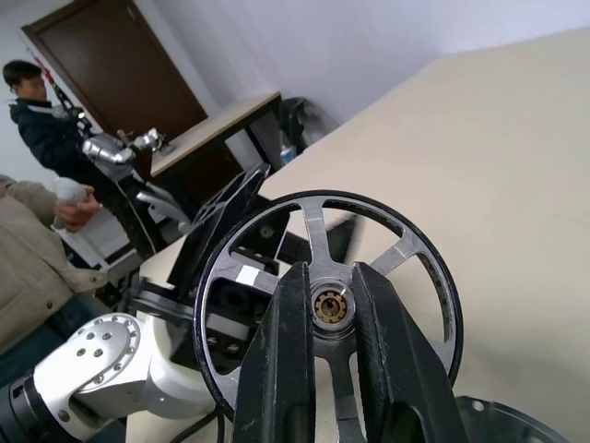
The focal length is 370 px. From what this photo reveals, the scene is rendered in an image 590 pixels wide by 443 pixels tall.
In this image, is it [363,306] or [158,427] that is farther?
[158,427]

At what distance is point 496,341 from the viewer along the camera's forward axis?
0.218 meters

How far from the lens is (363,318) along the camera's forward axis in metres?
0.079

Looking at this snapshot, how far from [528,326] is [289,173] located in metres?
0.522

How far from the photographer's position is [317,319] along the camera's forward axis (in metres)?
0.091

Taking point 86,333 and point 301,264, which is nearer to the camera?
point 301,264

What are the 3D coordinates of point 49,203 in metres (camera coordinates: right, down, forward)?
(-0.551, -0.042, 0.822)

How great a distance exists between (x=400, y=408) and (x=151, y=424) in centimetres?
32.9

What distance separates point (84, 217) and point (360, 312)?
88.8 cm

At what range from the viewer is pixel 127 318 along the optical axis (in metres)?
0.233

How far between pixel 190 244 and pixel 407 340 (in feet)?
0.383

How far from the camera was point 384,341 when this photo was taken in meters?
0.069

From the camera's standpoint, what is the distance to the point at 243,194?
14.1 cm

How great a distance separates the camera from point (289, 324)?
72 mm

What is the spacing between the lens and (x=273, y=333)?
70 mm

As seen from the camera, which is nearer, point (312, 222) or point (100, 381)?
point (312, 222)

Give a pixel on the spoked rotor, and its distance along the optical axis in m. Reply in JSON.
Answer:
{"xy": [330, 306], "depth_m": 0.092}

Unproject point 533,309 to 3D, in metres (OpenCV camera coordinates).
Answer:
(0.149, 0.054, 0.222)
